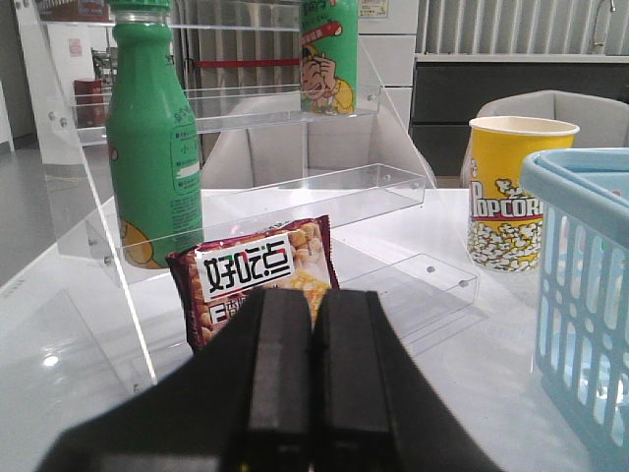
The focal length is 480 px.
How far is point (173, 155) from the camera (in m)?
0.355
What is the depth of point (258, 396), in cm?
7.7
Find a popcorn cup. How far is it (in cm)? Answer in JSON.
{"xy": [510, 192], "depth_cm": 56.3}
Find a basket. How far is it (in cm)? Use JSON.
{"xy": [580, 247], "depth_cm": 32.5}
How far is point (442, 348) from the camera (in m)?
0.457
